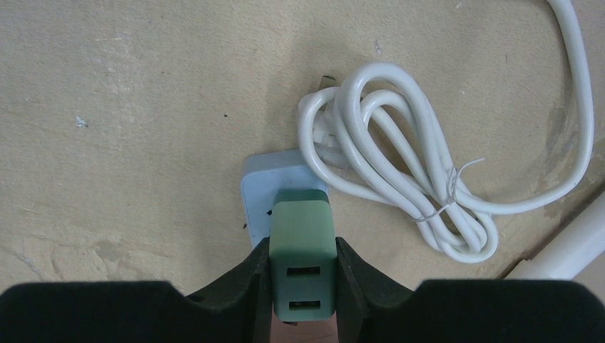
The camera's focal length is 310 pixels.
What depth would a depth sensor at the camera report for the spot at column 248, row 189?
Approximately 152 mm.

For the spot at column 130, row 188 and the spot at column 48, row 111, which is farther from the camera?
The spot at column 130, row 188, it's more distant.

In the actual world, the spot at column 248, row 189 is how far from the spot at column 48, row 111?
Roughly 103 mm in a straight line.

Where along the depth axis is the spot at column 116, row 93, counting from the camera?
148 mm or so.

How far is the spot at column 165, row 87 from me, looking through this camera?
About 150 mm from the camera.

